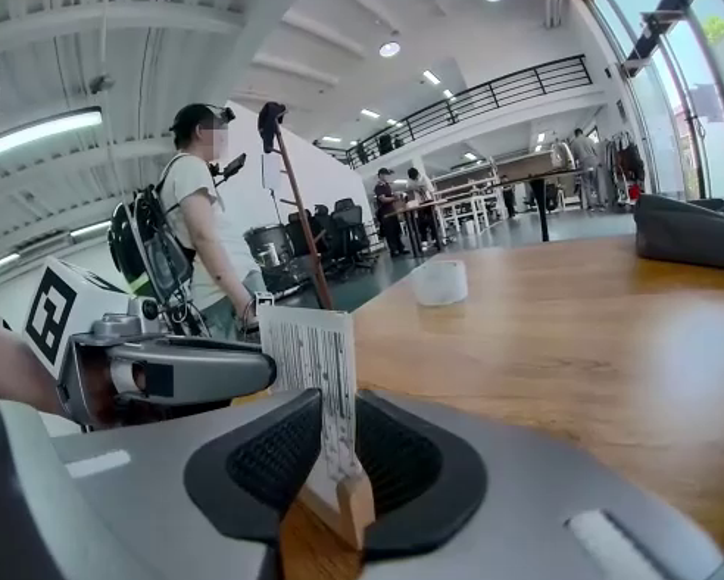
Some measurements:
**distance the surface at [150, 172] and the surface at [478, 351]
A. 47 ft B. 22 ft C. 15 ft D. 32 ft**
C

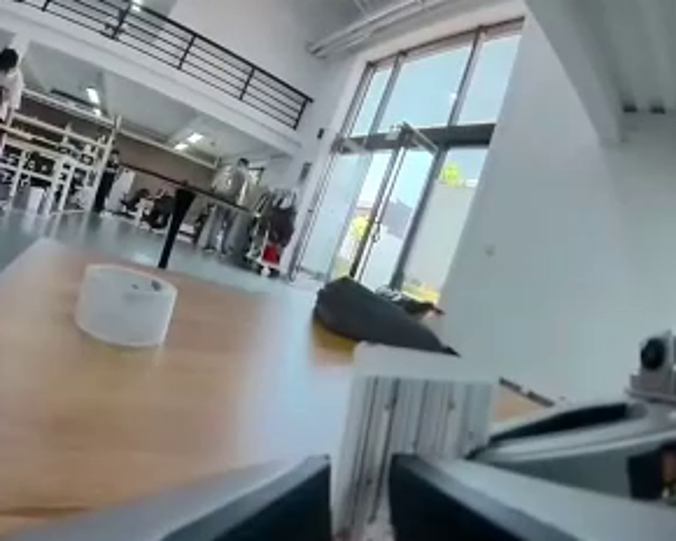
**distance the surface at [469, 29] and the surface at [660, 194]
A. 16 ft B. 5 ft C. 11 ft D. 7 ft**
C

